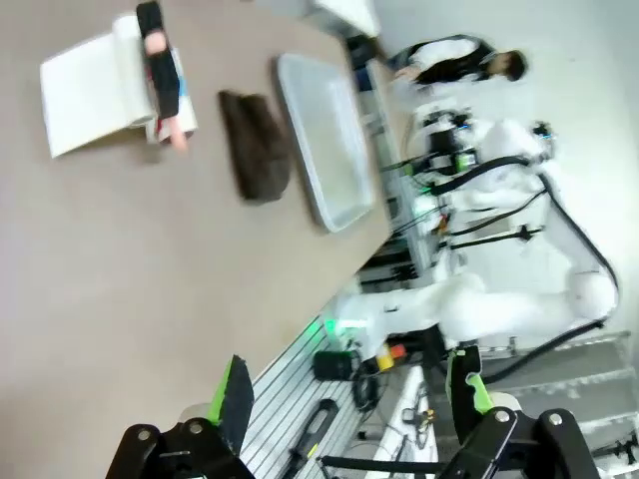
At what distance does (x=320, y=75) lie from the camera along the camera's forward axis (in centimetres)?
79.6

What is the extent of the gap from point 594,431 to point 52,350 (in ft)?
11.723

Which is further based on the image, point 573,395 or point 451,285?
point 573,395

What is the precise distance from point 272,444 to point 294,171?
555mm

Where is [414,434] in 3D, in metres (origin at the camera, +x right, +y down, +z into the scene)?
(0.318, 0.634, 1.069)

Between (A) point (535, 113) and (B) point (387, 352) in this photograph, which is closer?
(B) point (387, 352)

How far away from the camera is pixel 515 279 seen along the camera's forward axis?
339.9cm

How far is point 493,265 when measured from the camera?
136.42 inches

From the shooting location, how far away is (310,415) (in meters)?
0.813

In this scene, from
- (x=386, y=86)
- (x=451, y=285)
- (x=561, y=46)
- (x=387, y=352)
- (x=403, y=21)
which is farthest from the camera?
(x=403, y=21)

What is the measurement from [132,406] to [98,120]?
0.925ft

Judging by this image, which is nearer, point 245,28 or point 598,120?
point 245,28

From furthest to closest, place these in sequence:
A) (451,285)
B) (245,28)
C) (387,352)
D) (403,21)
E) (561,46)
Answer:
(403,21)
(561,46)
(387,352)
(451,285)
(245,28)

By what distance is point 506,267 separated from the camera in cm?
340.5

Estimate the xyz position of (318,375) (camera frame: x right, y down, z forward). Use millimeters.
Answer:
(-4, 327, 866)

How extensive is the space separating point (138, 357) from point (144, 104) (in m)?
0.249

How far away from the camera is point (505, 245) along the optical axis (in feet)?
10.925

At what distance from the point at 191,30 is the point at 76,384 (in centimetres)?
48.8

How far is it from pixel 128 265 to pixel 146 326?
67 millimetres

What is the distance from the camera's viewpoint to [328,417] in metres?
0.824

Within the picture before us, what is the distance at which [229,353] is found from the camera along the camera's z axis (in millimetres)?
447

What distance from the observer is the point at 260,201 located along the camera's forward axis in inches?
21.73

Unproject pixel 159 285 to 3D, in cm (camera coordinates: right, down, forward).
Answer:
(-17.7, 4.5, 37.2)
